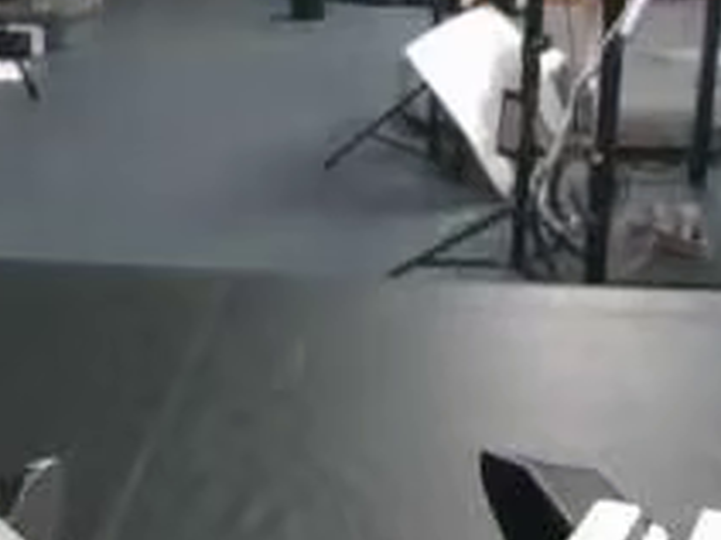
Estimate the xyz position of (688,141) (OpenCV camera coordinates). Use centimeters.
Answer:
(97.5, -39.0, 351.9)

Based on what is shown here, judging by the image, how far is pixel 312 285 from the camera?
0.61 metres

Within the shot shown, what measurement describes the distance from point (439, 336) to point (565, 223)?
83.11 inches

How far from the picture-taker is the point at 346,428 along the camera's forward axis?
478 millimetres

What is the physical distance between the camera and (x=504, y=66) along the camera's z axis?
3411 millimetres

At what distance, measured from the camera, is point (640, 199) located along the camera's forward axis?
10.372ft

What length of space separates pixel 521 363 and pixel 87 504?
21.4 centimetres

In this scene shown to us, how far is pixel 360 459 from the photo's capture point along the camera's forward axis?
459 mm

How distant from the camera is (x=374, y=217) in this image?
3.07m

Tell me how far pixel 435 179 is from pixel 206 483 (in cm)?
294.8

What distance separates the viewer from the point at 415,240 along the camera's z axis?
114.50 inches

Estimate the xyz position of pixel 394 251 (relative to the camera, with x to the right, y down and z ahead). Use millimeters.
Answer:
(76, -48, 2832)

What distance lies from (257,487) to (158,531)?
46mm

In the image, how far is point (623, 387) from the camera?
51.3 centimetres

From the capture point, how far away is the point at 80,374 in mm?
518

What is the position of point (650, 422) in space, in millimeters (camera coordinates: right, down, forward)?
(119, 63, 489)
